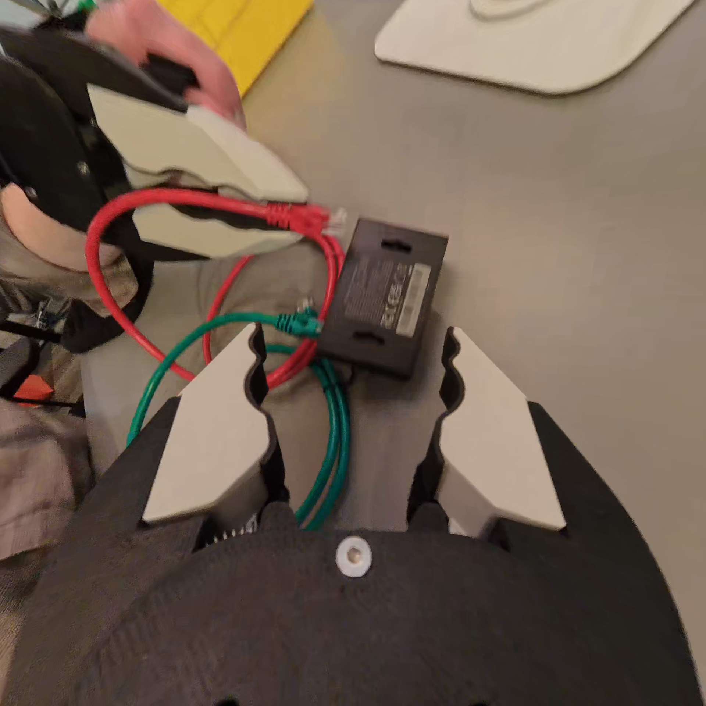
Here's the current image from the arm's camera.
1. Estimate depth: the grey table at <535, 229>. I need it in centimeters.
16.3 centimeters.
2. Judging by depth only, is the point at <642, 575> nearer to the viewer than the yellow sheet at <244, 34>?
Yes.
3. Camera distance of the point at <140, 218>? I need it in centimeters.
15.7 centimeters.
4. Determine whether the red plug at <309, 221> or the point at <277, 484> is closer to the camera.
The point at <277, 484>.
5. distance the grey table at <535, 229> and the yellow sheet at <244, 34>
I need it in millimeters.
433 millimeters.
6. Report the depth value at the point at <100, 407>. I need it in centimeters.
34.0 centimeters.
